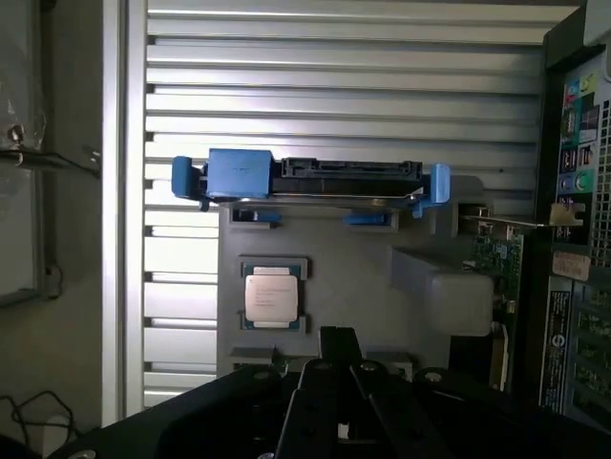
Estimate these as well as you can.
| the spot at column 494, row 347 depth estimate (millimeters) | 238 |
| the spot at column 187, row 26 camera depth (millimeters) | 311 |
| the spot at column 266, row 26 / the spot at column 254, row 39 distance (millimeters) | 15 |
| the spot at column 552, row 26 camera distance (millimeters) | 301 |
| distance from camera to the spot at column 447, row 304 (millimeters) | 174 |
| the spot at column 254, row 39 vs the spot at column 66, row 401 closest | spot at column 254, row 39 |
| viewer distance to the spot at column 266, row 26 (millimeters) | 309 |
